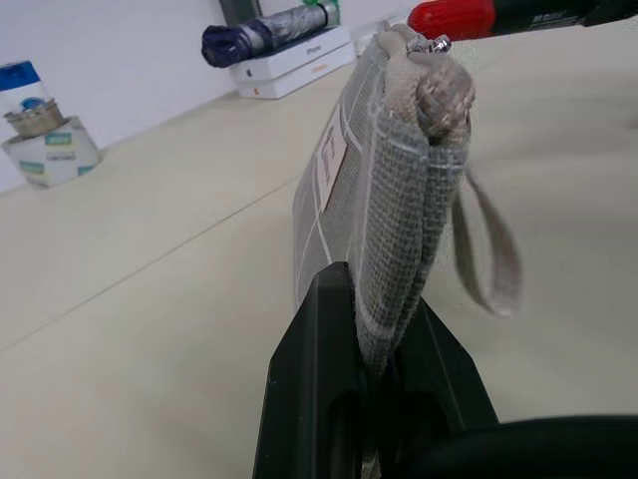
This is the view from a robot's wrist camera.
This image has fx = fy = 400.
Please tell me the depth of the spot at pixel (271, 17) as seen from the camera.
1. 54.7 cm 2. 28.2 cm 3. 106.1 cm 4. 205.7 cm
1. 54.7 cm
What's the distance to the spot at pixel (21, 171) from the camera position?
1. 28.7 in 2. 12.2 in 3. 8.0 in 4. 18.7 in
4. 18.7 in
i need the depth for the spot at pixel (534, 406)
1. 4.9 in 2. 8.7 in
1. 4.9 in
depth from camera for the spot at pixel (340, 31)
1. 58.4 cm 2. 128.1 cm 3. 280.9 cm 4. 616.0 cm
1. 58.4 cm
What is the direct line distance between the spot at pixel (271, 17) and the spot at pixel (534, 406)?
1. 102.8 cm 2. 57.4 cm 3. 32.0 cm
2. 57.4 cm
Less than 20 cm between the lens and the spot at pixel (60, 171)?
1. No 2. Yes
1. No
